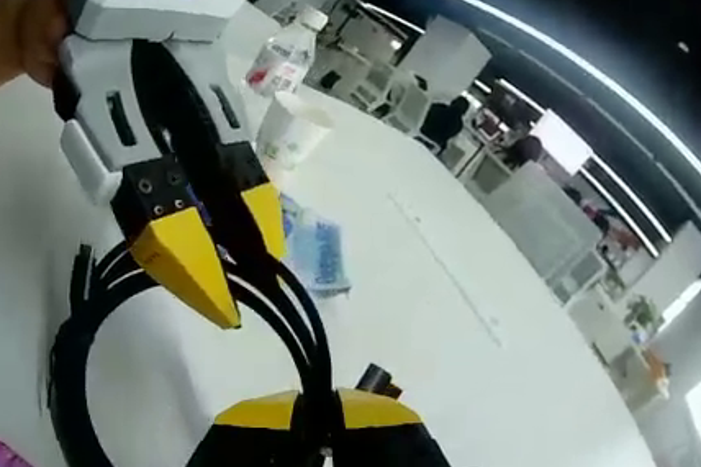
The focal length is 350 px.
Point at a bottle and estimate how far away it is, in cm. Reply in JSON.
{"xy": [282, 66], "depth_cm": 34.5}
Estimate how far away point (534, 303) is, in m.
0.623
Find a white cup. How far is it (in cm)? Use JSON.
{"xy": [297, 123], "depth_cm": 31.2}
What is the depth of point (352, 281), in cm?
31.7
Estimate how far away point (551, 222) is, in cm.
113.7
